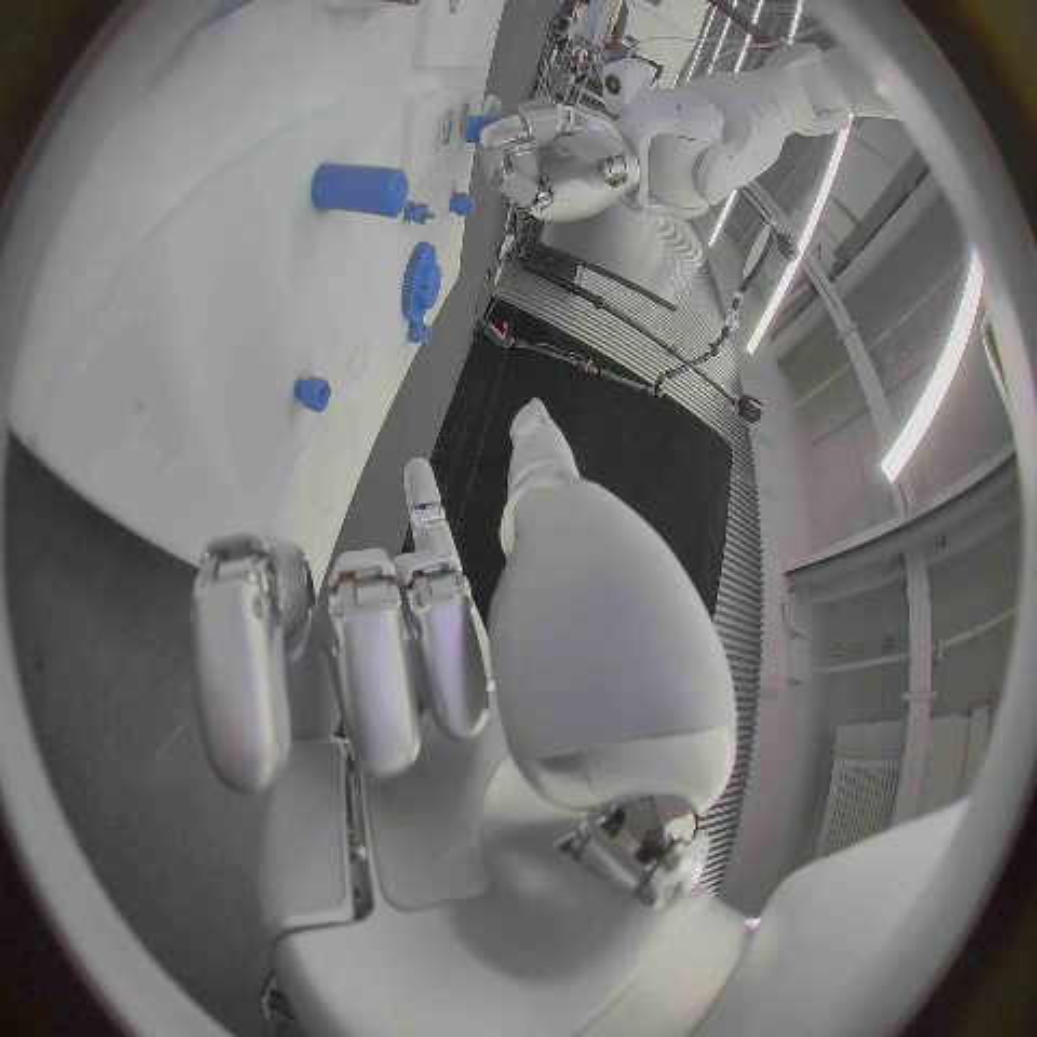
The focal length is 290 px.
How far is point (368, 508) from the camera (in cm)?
31.0
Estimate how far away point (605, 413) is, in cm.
109.3
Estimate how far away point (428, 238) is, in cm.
22.2
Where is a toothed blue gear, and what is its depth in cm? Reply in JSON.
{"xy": [422, 279], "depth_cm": 22.0}
